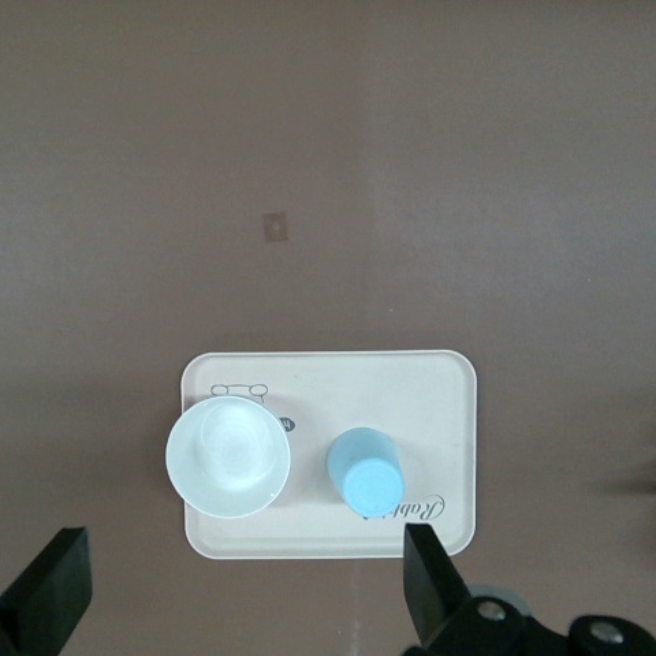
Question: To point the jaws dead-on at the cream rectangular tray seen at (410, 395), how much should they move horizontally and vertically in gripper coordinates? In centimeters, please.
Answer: The sideways and vertical offset from the gripper's axis to the cream rectangular tray seen at (410, 395) is 14.3 centimeters to the right and 3.7 centimeters down.

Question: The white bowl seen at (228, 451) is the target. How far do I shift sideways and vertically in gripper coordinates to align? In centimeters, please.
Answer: Aligning the claw with the white bowl seen at (228, 451) in the gripper frame takes 4.6 centimeters to the left and 9.2 centimeters down.

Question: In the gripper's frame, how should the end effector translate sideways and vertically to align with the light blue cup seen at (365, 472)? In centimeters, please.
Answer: The sideways and vertical offset from the gripper's axis to the light blue cup seen at (365, 472) is 8.4 centimeters to the right and 8.9 centimeters down.

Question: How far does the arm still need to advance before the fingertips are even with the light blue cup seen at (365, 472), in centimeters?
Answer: The light blue cup seen at (365, 472) is 30.4 centimeters ahead.

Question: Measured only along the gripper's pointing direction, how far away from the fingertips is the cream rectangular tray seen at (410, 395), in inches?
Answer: 15.3 inches or so.

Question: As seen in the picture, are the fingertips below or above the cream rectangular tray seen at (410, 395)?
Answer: In the picture, the fingertips are below the cream rectangular tray seen at (410, 395).

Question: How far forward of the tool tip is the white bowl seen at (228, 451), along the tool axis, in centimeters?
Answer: About 37.5 centimeters.

